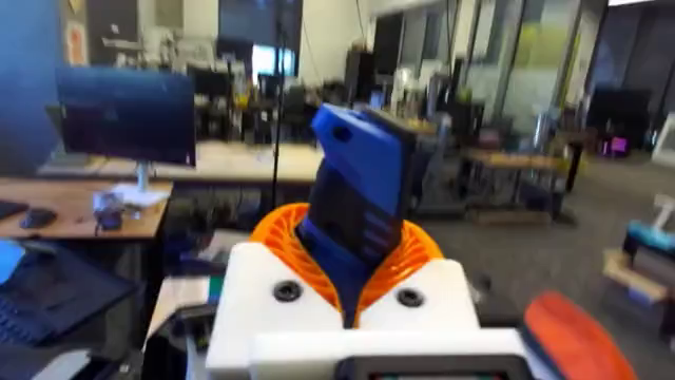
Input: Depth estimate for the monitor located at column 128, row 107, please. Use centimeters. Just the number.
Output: 170.6
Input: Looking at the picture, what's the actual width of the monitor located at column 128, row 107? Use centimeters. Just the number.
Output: 39.1
